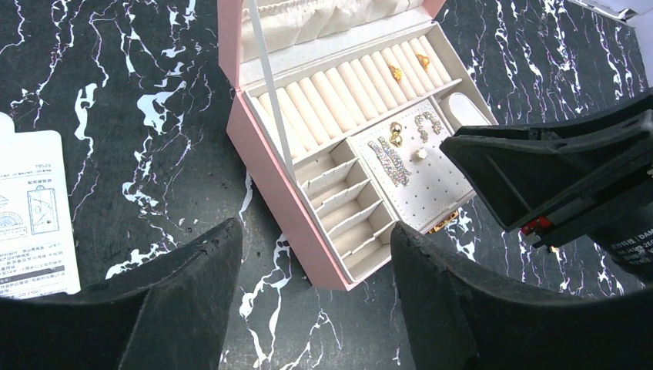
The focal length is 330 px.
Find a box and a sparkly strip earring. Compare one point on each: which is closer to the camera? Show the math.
Box: at (368, 71), depth ≈ 31.2 cm
Sparkly strip earring: at (386, 163), depth ≈ 28.2 cm
Comparison: 28.2 < 31.2
Closer to the camera: sparkly strip earring
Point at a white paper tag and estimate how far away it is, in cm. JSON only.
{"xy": [39, 273], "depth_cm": 23.9}
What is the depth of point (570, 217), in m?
0.20
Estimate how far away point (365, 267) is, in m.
0.25
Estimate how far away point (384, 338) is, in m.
0.33
